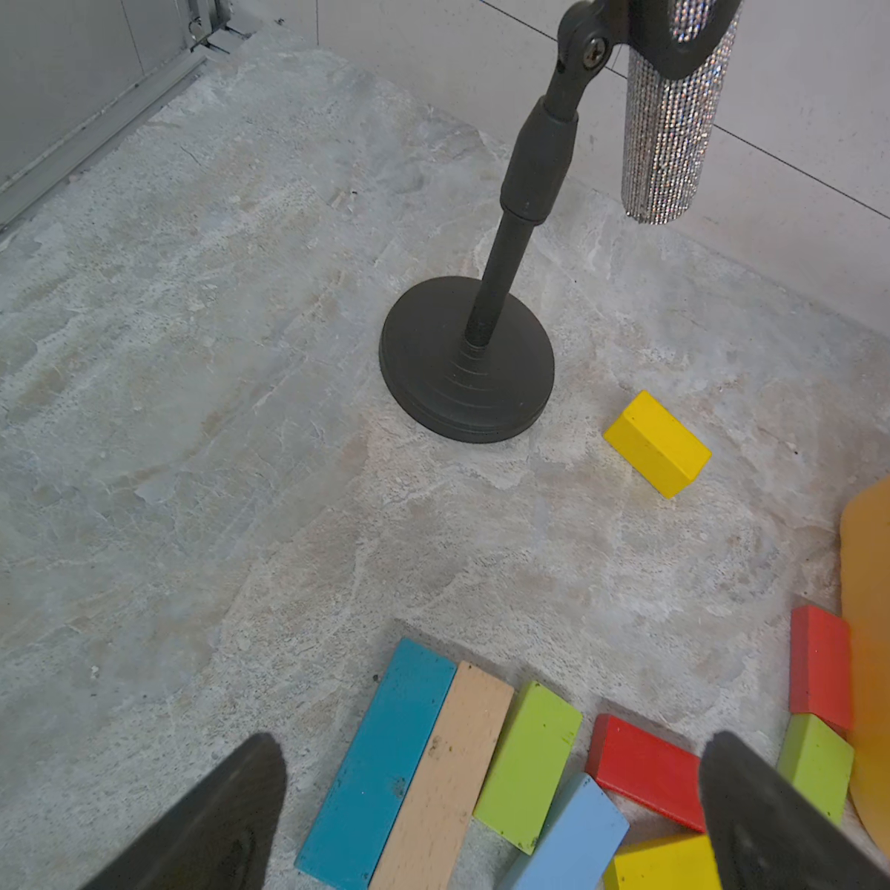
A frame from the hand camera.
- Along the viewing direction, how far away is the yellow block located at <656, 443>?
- 0.30 meters
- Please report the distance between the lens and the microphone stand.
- 0.29 meters
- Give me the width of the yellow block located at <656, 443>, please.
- 0.04 meters
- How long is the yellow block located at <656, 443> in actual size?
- 0.06 meters
